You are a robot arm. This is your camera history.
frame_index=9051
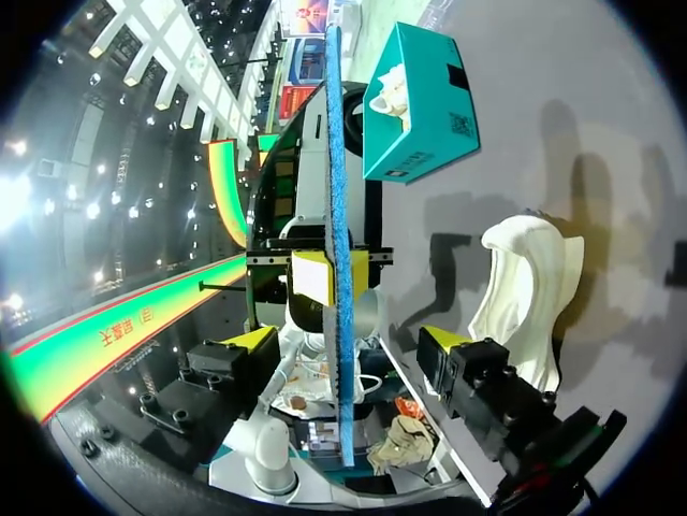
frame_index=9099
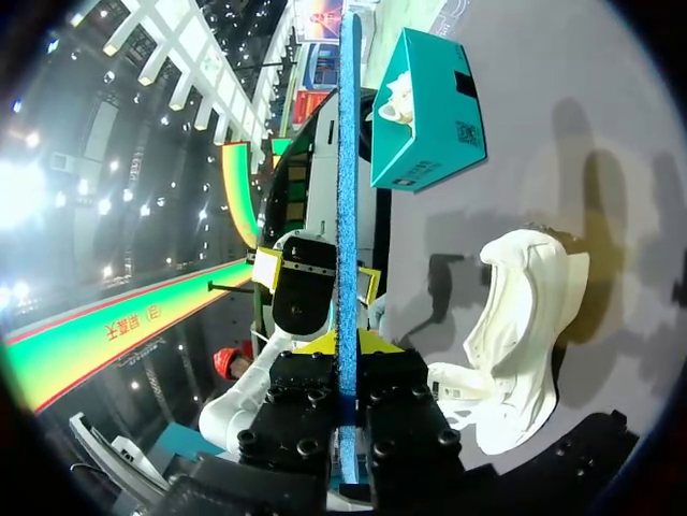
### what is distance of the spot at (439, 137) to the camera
Approximately 0.31 m.

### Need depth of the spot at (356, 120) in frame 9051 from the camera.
About 2.57 m from the camera.

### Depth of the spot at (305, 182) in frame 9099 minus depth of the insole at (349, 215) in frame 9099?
That's about 2.56 m.

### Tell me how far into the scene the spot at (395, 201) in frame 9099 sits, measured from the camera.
The depth is 0.89 m.

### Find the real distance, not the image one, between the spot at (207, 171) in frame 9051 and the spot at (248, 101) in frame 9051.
Best guess: 2.72 m.

